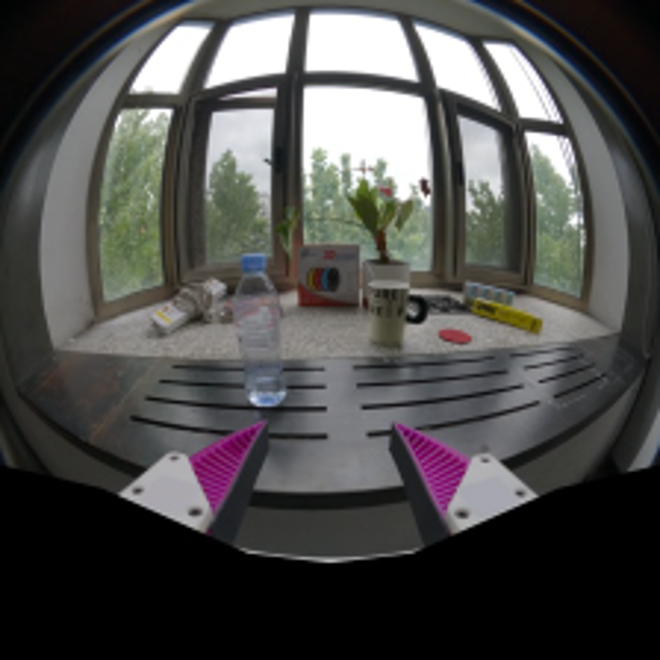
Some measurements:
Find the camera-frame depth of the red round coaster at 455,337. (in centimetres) It's about 59.2 centimeters away.
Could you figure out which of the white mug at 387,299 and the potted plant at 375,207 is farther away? It's the potted plant.
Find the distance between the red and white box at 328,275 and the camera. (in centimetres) Roughly 85.3 centimeters from the viewpoint.
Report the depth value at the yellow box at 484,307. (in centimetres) It's roughly 75.4 centimeters from the lens.
